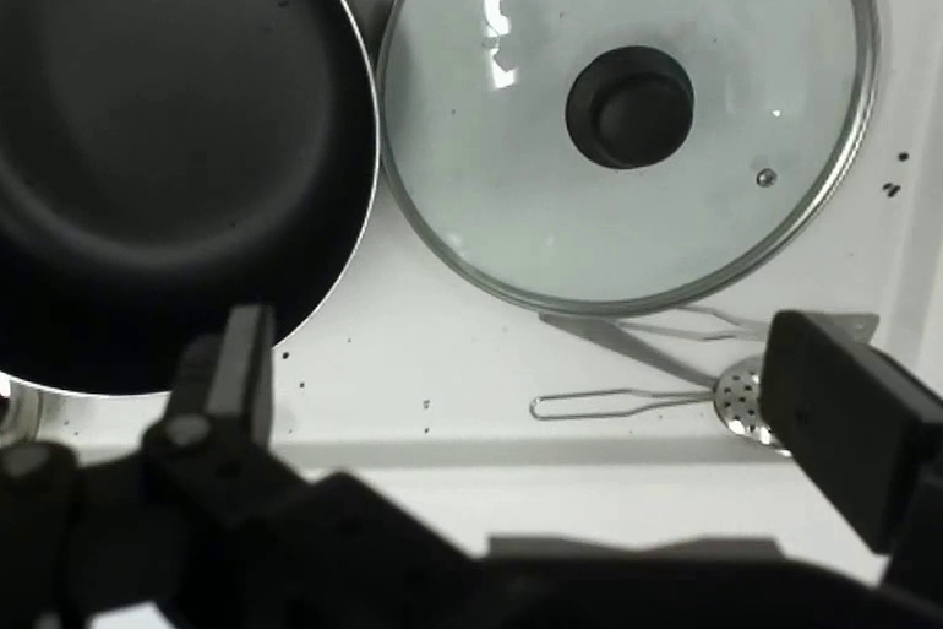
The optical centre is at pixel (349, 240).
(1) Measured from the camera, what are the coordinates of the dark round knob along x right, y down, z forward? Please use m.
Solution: (0.134, -0.066, 0.425)
